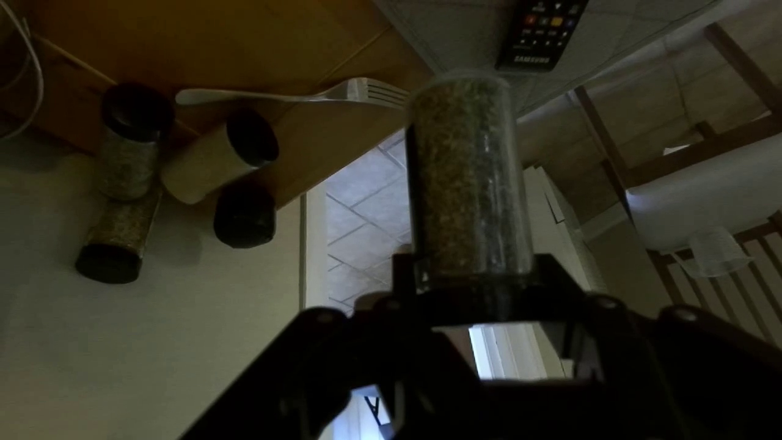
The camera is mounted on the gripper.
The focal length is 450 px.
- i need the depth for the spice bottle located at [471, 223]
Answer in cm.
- It's 15.1 cm away.
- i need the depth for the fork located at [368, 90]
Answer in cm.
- It's 34.1 cm away.
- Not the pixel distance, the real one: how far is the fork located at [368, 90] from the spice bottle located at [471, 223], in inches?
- Roughly 8.7 in in a straight line.
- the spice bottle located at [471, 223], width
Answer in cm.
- Roughly 3.9 cm.
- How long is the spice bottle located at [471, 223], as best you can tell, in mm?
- Estimated 74 mm.
